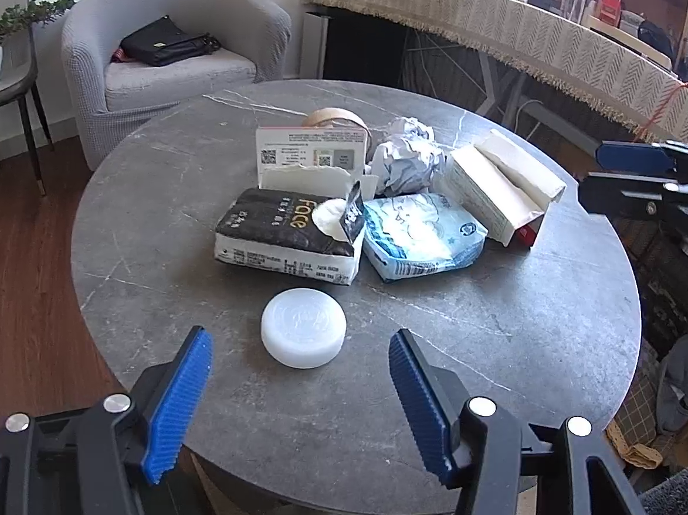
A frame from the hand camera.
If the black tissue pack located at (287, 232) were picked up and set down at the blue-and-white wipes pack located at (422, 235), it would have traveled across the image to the right.
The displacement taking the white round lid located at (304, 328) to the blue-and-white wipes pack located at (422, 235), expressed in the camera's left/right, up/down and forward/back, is 7.3 cm right, 4.3 cm up and 5.2 cm forward.
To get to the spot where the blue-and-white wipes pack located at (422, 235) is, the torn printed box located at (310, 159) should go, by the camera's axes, 6.7 cm right, 5.3 cm down and 3.2 cm back.
